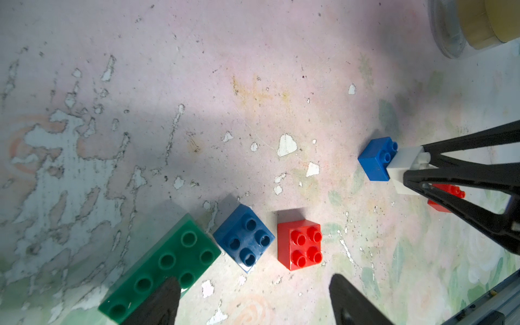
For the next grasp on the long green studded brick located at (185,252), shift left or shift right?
left
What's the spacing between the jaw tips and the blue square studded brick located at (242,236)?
3.3 cm
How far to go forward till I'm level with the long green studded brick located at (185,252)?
1.5 cm
